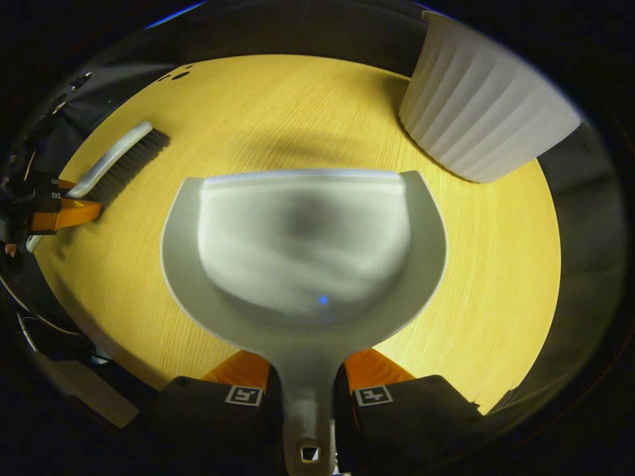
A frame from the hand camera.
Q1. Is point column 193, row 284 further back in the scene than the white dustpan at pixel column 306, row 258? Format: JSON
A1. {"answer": false}

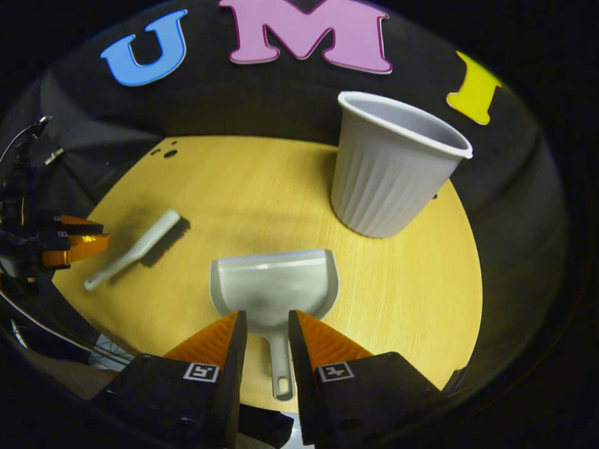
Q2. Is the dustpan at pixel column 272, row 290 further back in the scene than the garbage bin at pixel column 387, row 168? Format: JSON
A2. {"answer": true}

